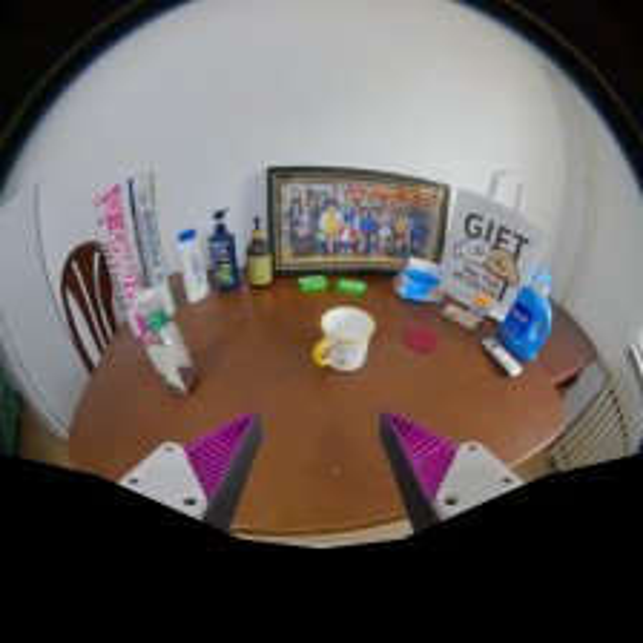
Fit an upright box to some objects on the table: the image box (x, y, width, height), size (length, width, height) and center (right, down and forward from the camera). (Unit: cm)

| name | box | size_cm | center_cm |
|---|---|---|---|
| white mug | [313, 307, 63, 63] | [11.6, 10.1, 9.5] | [4.6, 4.3, 47.4] |

